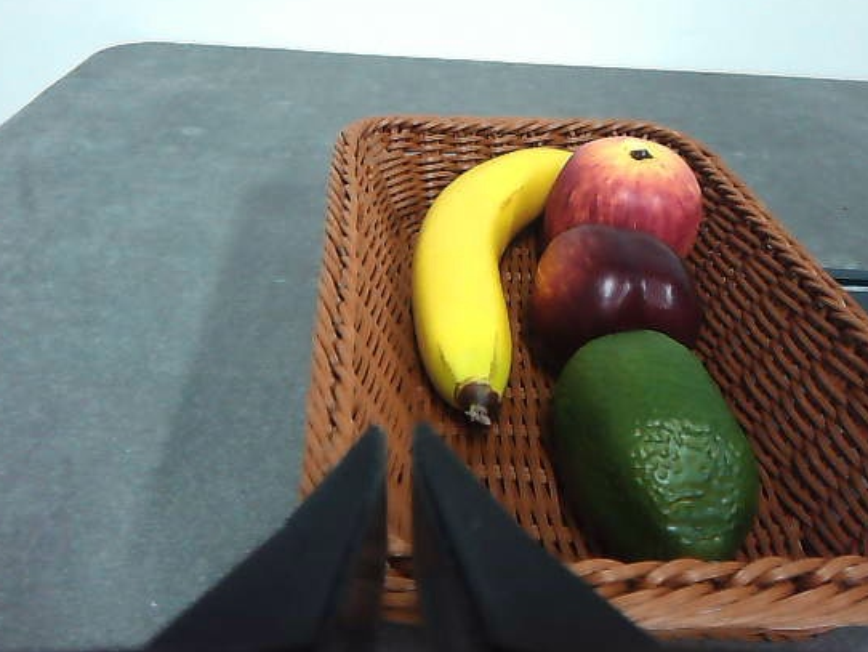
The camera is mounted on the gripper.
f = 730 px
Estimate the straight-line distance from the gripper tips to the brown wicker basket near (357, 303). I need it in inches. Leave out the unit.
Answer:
5.0
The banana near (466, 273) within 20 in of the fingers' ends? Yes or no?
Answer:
yes
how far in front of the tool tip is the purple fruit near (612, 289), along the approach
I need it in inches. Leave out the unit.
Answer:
5.7
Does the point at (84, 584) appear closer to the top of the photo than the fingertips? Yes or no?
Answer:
no
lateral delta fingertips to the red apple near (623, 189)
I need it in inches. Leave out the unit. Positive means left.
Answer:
-3.8
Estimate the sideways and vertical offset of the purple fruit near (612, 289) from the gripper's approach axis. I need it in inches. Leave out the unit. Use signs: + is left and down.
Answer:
(-3.1, +1.2)
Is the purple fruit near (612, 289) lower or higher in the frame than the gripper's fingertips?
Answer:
higher
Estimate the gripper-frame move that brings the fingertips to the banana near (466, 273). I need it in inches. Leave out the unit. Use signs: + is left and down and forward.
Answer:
(-1.0, +1.3, +6.8)
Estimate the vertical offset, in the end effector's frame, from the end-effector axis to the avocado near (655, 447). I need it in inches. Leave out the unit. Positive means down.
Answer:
+1.9
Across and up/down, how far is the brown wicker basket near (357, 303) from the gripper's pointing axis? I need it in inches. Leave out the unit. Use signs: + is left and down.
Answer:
(+0.6, +1.1)
